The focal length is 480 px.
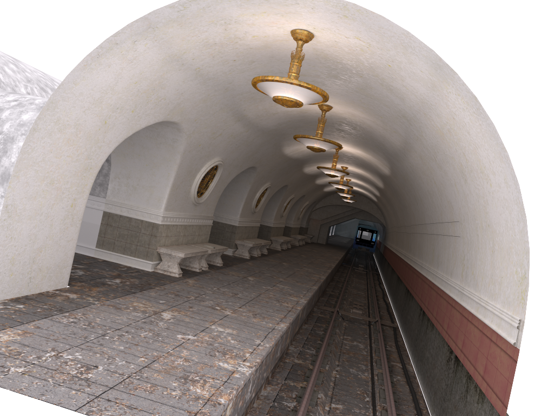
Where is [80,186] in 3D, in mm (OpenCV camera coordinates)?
(-2766, -301, 6766)

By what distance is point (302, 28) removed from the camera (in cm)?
593

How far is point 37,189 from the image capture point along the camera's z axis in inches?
233

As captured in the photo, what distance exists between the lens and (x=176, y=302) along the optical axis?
24.7 feet

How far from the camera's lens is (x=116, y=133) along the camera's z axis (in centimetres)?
696

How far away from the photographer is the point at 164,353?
201 inches

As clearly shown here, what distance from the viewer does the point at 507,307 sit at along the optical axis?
4.97 m

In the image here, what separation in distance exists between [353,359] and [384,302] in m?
9.40

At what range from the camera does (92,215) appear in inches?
393

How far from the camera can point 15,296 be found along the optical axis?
19.6ft

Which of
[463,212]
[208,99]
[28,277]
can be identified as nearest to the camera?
[28,277]

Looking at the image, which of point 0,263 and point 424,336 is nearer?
point 0,263

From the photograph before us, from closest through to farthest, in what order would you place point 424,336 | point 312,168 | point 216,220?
point 424,336
point 216,220
point 312,168

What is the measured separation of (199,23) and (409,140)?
4491mm

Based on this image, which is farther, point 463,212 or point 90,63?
point 463,212

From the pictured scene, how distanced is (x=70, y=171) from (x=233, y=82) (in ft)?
9.79

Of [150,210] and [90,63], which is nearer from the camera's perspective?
[90,63]

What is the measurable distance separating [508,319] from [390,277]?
18636 mm

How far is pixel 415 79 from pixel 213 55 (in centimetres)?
278

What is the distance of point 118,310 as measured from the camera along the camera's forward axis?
639 cm

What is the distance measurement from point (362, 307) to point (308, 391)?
9.15 m

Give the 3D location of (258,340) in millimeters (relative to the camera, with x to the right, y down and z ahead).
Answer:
(-249, 1763, 6394)

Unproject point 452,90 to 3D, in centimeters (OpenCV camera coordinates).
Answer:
(184, -123, 505)
